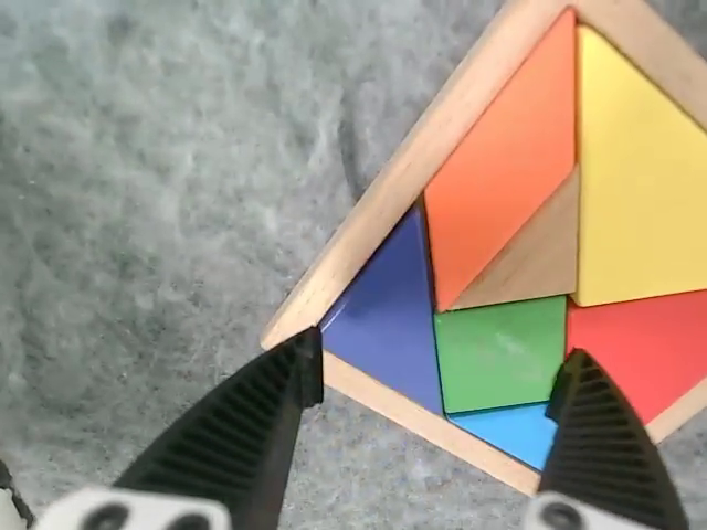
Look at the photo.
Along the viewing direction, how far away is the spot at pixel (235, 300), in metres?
0.144
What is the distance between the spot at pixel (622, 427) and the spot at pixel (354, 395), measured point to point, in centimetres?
7.5
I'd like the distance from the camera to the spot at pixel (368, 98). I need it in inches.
4.7
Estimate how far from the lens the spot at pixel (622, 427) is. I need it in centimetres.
9.6
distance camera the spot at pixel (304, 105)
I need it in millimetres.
121
